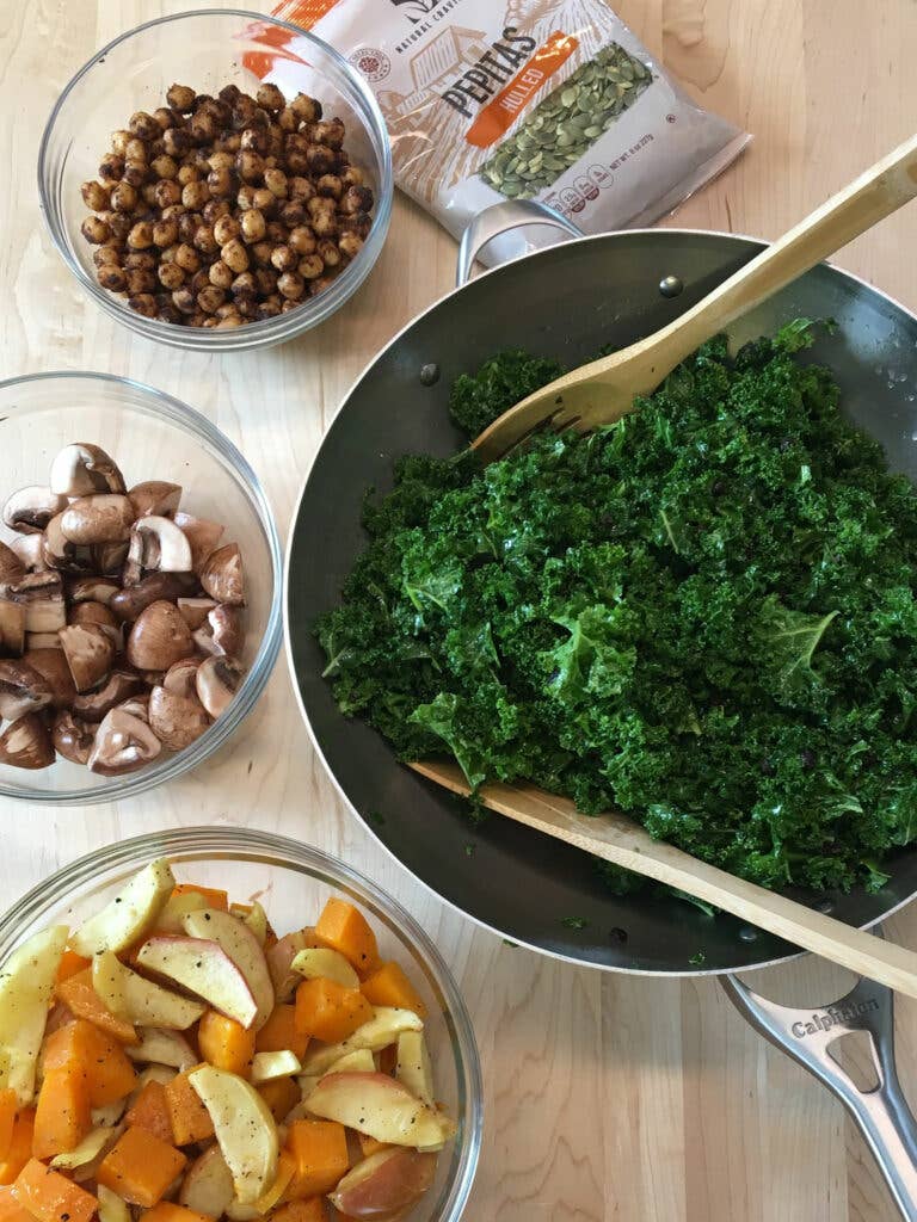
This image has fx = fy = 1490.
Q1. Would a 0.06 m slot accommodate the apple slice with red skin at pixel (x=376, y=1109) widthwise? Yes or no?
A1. yes

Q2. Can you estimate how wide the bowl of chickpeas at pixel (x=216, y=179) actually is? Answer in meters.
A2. 0.170

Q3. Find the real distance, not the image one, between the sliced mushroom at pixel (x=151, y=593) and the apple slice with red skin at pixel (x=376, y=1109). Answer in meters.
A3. 0.258

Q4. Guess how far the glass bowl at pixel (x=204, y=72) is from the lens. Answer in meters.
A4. 0.795

